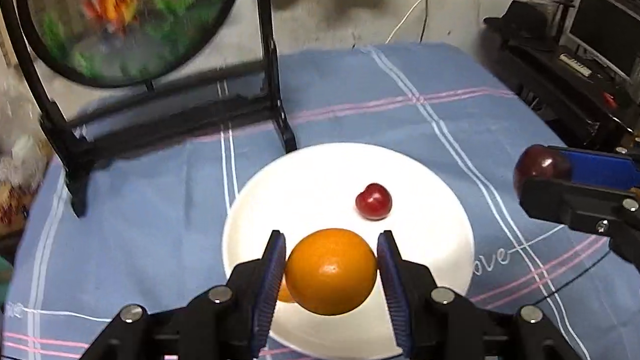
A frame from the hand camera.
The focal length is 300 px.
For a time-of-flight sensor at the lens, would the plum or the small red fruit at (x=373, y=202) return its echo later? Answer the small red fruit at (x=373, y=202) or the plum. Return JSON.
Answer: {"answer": "the small red fruit"}
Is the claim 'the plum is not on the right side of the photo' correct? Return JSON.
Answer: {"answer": "no"}
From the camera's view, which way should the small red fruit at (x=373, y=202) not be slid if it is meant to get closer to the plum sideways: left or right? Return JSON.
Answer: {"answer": "left"}
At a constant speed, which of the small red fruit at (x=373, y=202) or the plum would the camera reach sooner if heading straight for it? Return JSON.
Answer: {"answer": "the plum"}
